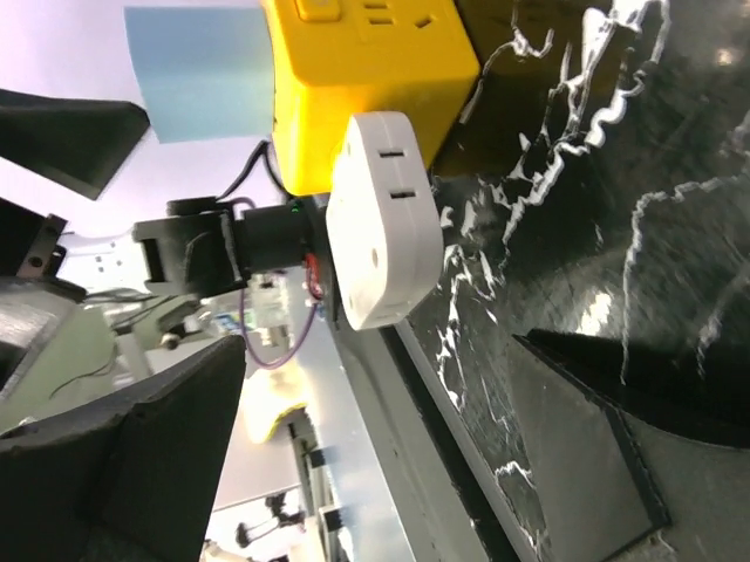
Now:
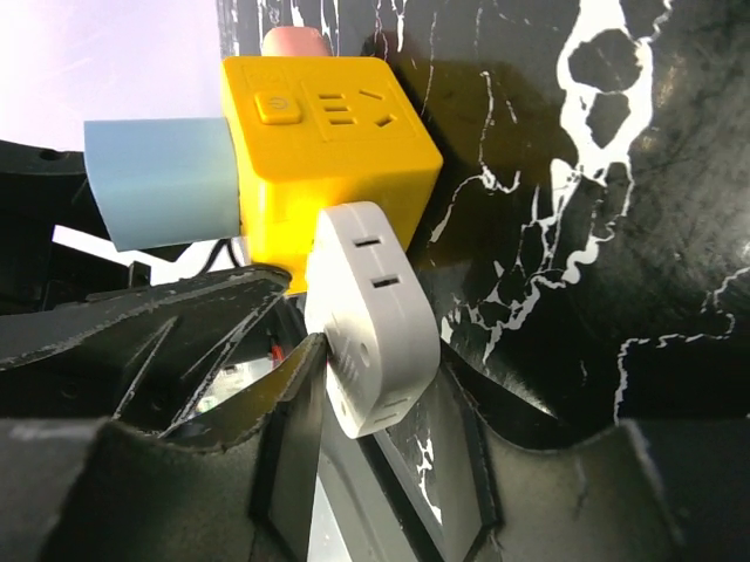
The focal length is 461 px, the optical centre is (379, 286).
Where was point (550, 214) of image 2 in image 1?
[578, 73]
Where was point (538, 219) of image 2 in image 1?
[566, 80]
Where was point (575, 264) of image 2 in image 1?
[600, 123]
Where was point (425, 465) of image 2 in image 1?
[444, 353]
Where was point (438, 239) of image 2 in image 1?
[467, 119]
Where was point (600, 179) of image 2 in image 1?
[633, 24]
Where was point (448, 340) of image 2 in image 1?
[470, 225]
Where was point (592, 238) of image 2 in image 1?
[618, 91]
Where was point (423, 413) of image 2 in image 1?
[443, 303]
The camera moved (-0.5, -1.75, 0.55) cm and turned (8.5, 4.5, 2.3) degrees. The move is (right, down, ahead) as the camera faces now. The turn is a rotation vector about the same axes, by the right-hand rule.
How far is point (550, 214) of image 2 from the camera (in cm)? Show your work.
Same point in image 1: (578, 73)
Lens distortion: small
With the camera's turn undone = (578, 73) rotated by (-8.5, -4.5, -2.3) degrees = (520, 150)
Disparity in y = 150 − 214 = -64 px
Pixels from centre = 150 − 286 = -136 px
Depth = (focal length × move down − pixels from centre × move ahead) / disparity = (461 × (-1.75) − (-136) × 0.55) / (-64) = (-806.75 − (-74.8)) / (-64) = -731.95 / (-64) = 11.4 cm
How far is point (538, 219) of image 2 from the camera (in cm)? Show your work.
Same point in image 1: (566, 80)
Lens distortion: small
With the camera's turn undone = (566, 80) rotated by (-8.5, -4.5, -2.3) degrees = (510, 156)
Disparity in y = 156 − 219 = -63 px
Pixels from centre = 156 − 286 = -130 px
Depth = (focal length × move down − pixels from centre × move ahead) / disparity = (461 × (-1.75) − (-130) × 0.55) / (-63) = (-806.75 − (-71.5)) / (-63) = -735.25 / (-63) = 11.7 cm
